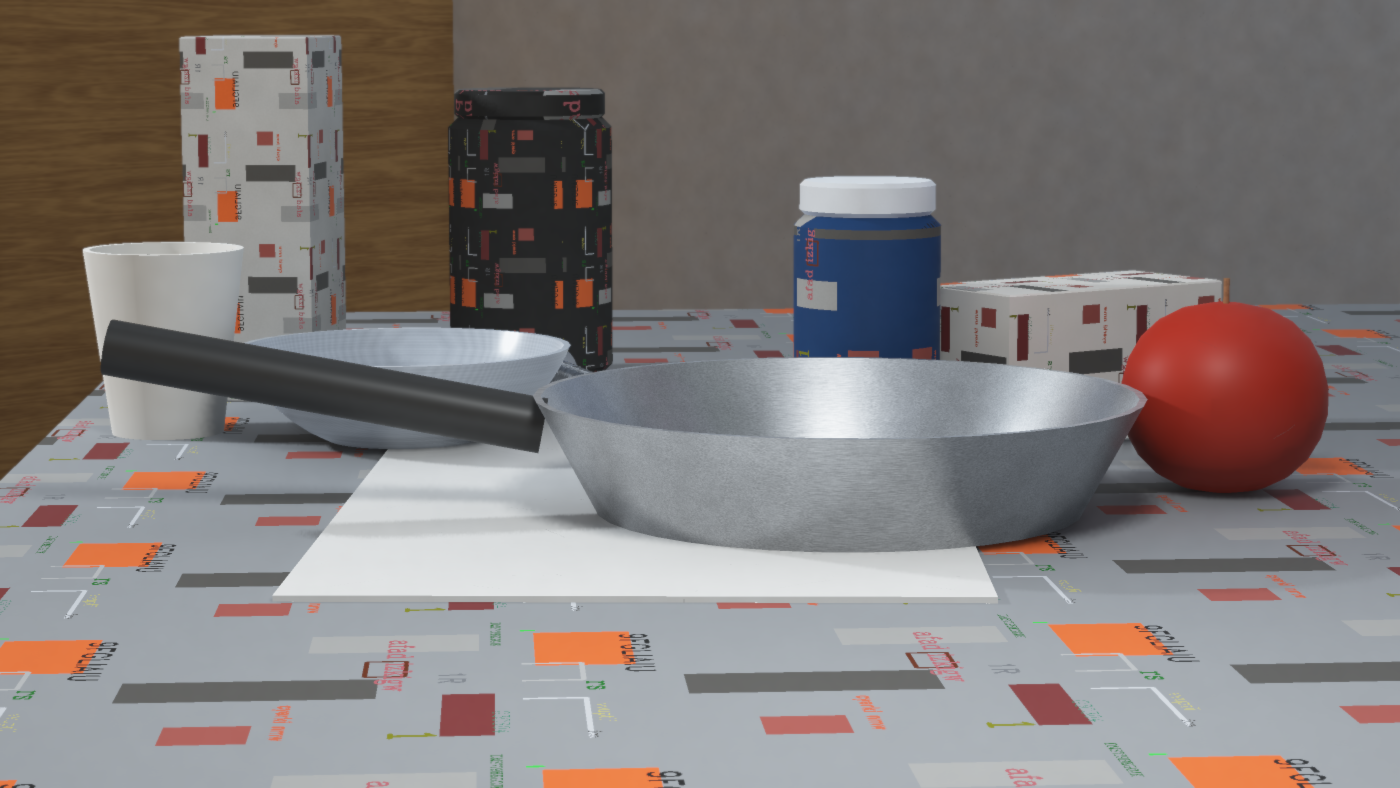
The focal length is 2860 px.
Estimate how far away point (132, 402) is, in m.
1.319
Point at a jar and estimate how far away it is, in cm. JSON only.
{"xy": [533, 216], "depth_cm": 149.0}
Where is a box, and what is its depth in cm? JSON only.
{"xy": [268, 173], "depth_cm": 143.1}
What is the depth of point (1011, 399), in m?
1.205
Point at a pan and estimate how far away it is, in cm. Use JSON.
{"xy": [726, 469], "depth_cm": 102.6}
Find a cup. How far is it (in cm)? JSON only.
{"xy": [171, 304], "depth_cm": 130.6}
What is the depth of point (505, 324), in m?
1.499
